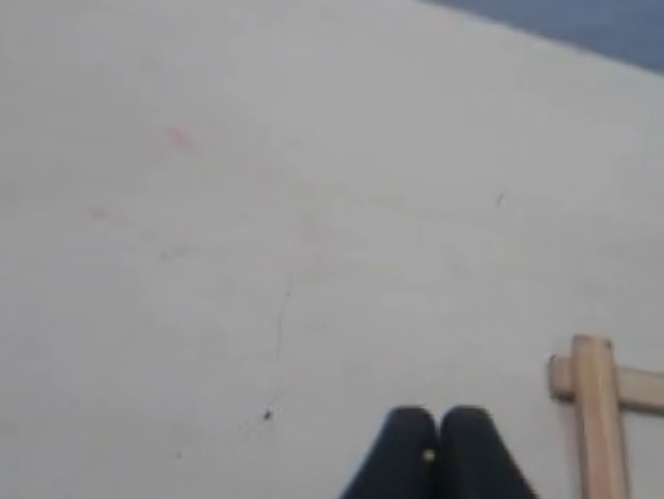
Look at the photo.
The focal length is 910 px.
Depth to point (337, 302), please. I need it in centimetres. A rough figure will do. 40 centimetres
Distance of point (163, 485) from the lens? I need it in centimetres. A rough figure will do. 33 centimetres
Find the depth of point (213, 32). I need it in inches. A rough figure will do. 20 inches
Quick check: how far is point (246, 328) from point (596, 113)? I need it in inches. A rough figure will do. 11 inches
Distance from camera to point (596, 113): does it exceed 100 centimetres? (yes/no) No
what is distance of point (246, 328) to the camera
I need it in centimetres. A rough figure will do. 38 centimetres
